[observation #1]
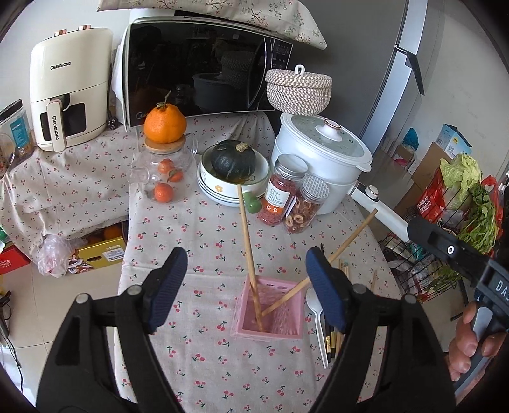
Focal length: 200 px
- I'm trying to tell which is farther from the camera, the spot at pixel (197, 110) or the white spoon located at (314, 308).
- the spot at pixel (197, 110)
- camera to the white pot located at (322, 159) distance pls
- 0.339 m
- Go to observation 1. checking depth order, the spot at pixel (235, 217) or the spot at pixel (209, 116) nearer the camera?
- the spot at pixel (235, 217)
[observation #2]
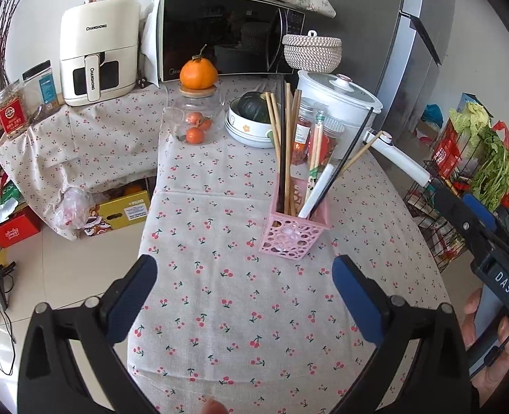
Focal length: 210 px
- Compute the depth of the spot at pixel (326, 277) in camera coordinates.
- 0.303 m
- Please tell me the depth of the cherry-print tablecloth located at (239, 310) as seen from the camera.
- 0.252 m
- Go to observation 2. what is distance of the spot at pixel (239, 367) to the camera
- 0.199 m
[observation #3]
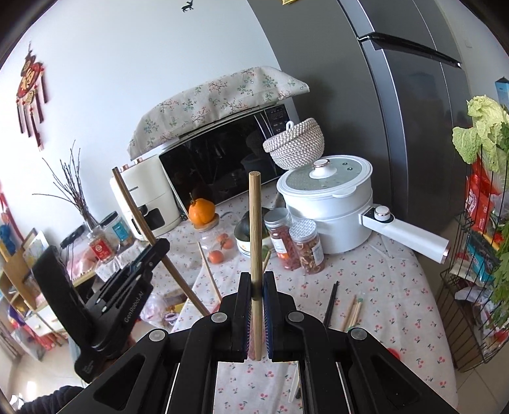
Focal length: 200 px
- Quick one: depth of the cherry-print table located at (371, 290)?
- 0.330 m
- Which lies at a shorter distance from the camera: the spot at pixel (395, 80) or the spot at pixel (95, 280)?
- the spot at pixel (395, 80)
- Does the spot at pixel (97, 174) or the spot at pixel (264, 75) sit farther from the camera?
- the spot at pixel (97, 174)
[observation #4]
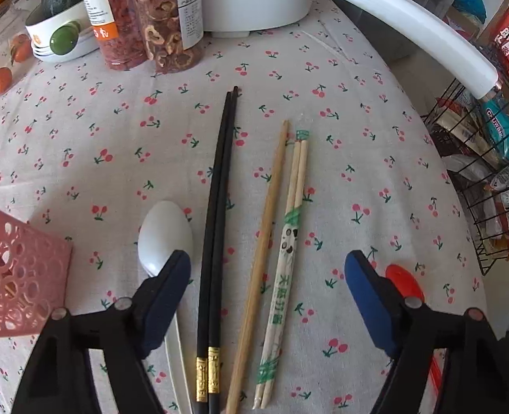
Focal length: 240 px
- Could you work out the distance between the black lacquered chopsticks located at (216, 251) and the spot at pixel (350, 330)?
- 0.102 m
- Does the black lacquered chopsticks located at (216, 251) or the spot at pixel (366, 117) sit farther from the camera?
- the spot at pixel (366, 117)
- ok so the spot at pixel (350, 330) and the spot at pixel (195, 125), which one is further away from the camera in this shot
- the spot at pixel (195, 125)
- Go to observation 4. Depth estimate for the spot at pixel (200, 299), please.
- 0.135 m
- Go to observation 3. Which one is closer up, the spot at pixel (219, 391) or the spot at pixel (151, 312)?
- the spot at pixel (219, 391)
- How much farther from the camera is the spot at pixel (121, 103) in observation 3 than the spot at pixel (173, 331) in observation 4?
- 0.595 m
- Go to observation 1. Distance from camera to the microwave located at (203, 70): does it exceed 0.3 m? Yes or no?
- yes
